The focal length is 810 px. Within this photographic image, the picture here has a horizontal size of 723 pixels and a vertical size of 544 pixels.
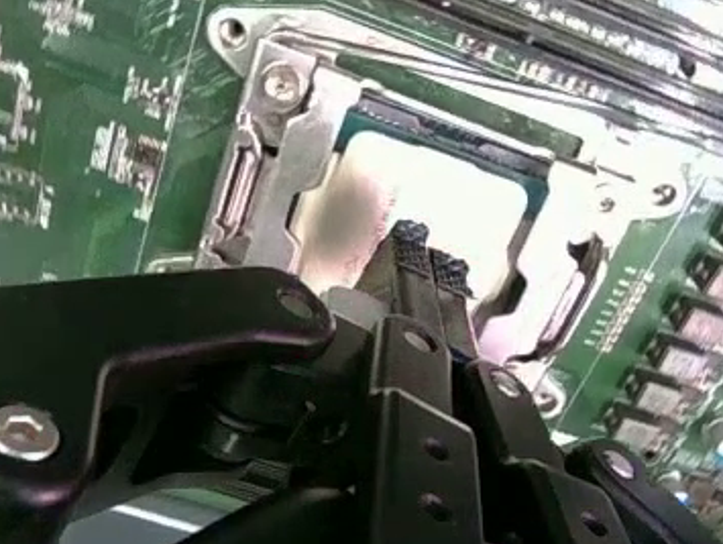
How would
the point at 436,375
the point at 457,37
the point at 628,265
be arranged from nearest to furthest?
the point at 436,375
the point at 457,37
the point at 628,265

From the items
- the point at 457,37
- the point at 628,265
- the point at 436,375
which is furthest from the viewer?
the point at 628,265

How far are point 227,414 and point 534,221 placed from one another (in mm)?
83

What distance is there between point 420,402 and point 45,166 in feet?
0.37

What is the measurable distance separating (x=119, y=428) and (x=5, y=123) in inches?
3.96

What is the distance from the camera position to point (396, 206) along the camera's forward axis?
0.543ft

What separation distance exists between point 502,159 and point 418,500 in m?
0.10

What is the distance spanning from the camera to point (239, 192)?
167mm

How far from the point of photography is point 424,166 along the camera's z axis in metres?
0.16

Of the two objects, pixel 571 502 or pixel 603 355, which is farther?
pixel 603 355

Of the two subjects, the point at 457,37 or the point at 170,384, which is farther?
the point at 457,37

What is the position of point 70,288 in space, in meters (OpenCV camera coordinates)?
(-0.033, 0.002, 0.091)

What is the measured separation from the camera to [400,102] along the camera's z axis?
16.2cm

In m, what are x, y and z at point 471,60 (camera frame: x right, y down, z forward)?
(0.021, -0.041, 0.160)

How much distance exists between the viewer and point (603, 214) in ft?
0.56

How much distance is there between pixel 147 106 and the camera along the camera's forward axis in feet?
0.55

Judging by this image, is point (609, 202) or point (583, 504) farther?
point (609, 202)

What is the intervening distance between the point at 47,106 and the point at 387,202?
0.07 metres

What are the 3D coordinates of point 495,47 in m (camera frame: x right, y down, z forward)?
(0.026, -0.043, 0.159)

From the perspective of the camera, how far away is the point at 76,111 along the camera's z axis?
0.17m

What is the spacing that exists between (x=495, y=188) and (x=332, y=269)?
0.04m

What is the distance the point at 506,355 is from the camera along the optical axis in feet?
0.58

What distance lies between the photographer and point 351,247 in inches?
6.71
